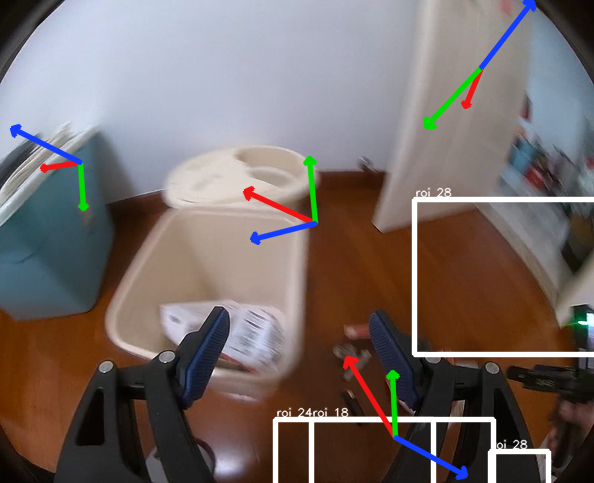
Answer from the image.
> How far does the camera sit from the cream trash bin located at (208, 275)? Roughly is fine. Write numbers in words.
forty-two centimetres
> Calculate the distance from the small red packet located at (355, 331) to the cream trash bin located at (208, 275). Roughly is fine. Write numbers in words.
thirty-one centimetres
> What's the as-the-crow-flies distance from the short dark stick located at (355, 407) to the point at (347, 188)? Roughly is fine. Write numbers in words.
seventy-eight centimetres
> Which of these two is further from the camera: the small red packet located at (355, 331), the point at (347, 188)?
the point at (347, 188)
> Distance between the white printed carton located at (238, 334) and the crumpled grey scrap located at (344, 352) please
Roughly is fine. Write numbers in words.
twenty-two centimetres
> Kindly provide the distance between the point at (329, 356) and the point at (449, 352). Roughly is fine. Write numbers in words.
thirty-one centimetres
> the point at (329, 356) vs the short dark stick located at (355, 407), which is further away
the point at (329, 356)
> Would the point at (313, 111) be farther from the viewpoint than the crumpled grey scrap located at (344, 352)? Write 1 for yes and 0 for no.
1
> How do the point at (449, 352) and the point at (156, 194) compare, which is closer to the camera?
the point at (449, 352)
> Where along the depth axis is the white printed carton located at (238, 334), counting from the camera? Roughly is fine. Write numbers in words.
thirty-eight centimetres
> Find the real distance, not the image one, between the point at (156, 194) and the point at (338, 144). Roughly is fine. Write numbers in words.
sixty-seven centimetres
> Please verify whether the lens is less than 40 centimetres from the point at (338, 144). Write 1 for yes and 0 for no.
0
